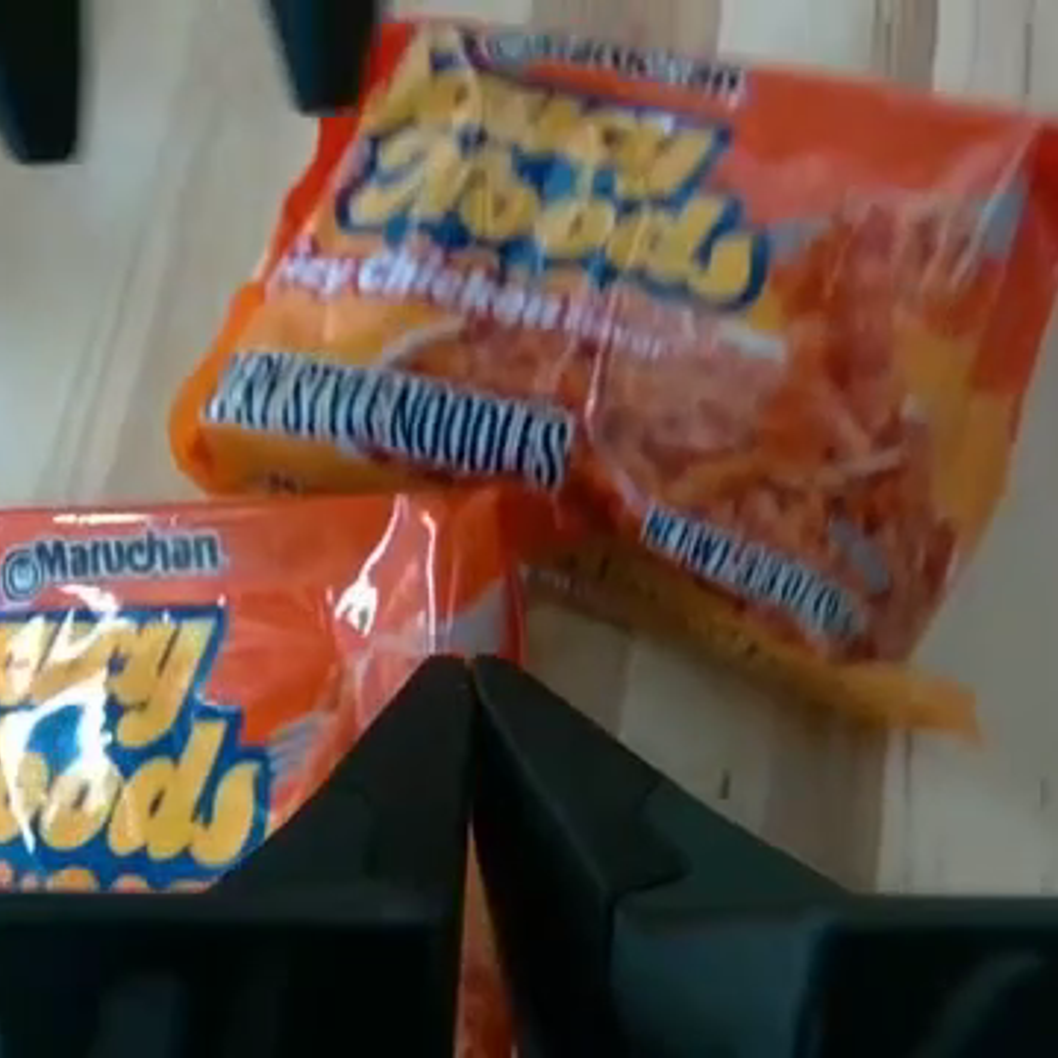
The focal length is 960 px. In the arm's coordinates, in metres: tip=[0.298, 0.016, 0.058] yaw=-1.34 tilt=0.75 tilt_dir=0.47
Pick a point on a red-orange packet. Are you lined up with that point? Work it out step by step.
Red-orange packet: at (142, 659)
Going straight down, the gripper lands at: (529, 777)
Error right in the image ≈ -0.058 m
Error up in the image ≈ 0.016 m
Image right, in the arm's axes = (cos(yaw), sin(yaw)) = (cos(-1.34), sin(-1.34)) = (0.229, -0.973)
Image up, in the arm's axes = (-sin(yaw), cos(yaw)) = (0.973, 0.229)
Move = error right × image right + error up × image up = -0.058 × (0.229, -0.973) + 0.016 × (0.973, 0.229) = (0.002, 0.060) m
New position = tip + move = (0.298, 0.016) + (0.002, 0.060) = (0.300, 0.076) m
Length of the move = √(0.002² + 0.060²) = 0.060 m
Lined up (within 0.02 m)? 0.060 ≥ 0.02, so no
